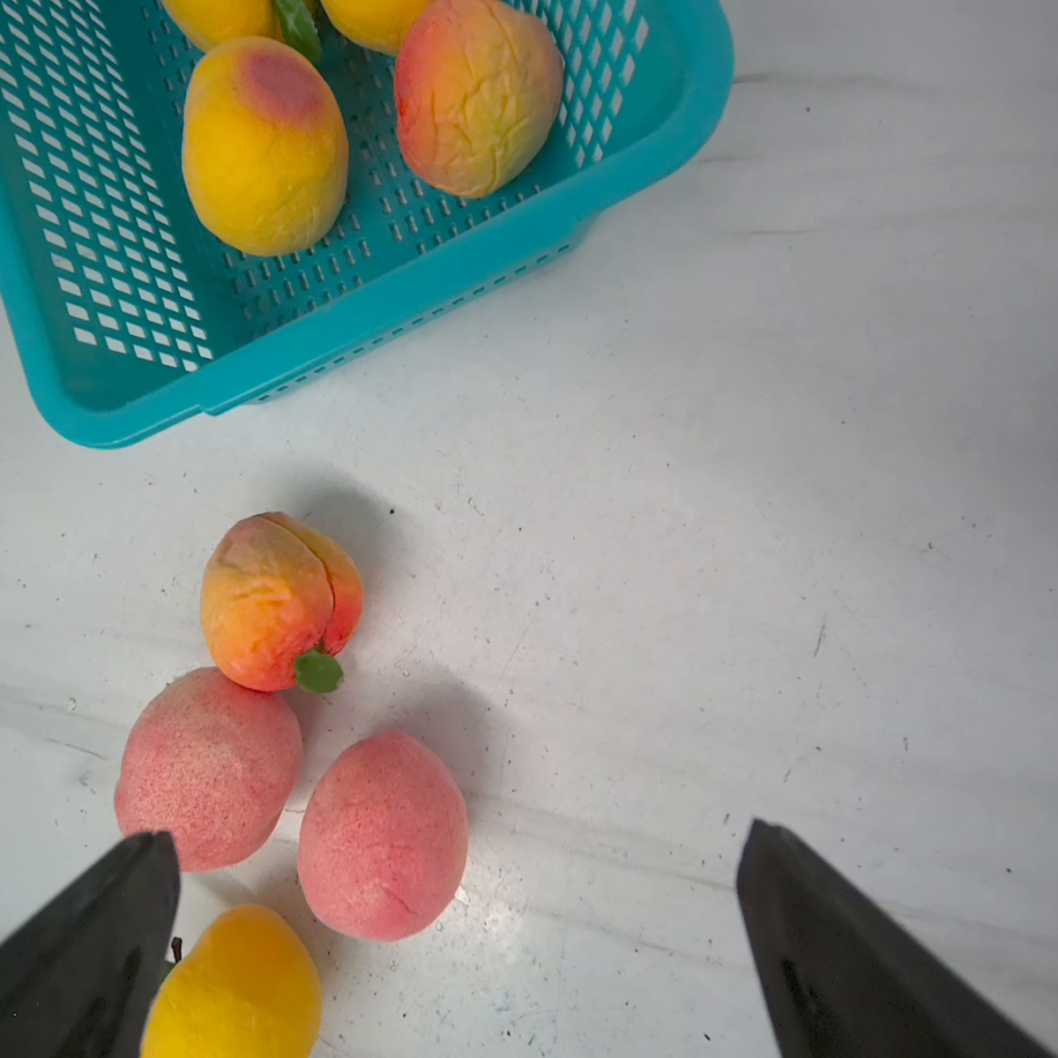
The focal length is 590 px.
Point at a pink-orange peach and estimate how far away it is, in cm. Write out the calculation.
Pixel: (383, 839)
Edge pixels: (301, 829), (467, 842)
Span in the image = sqrt((467 - 301)^2 + (842 - 829)^2) = 167 px
Physical span ≈ 6.8 cm
Distance from the camera = focal length * physical span / span in the image = 590 * 6.8 / 167 = 24.0 cm
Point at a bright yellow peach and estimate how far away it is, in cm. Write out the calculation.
Pixel: (477, 82)
Edge pixels: (395, 99), (560, 99)
Span in the image = 560 - 395 = 165 px
Physical span ≈ 6.9 cm
Distance from the camera = focal length * physical span / span in the image = 590 * 6.9 / 165 = 24.7 cm
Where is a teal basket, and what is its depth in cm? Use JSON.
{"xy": [160, 324], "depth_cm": 27.8}
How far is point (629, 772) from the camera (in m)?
0.274
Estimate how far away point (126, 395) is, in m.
0.238
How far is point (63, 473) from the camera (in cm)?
33.6
